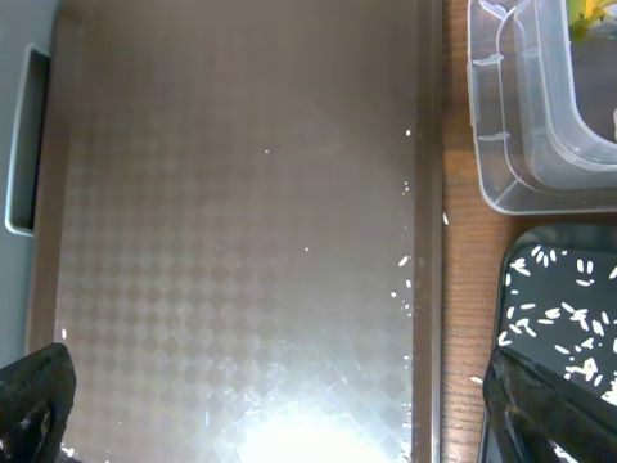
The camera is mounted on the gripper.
Find the distance between the point at 400,53 and the camera. (Unit: m)
0.261 m
How far away does the black tray at pixel 535,257 sit from the point where this was shot (m)?
0.233 m
Which is nearer to us in this shot, the point at 291,94 or the point at 61,208?
the point at 291,94
What's the distance to the point at 447,88 from the camera position (m)?
0.253 m
Is the point at 354,247 at a shallower depth than the point at 102,392? Write 1 for yes and 0 for no.
1
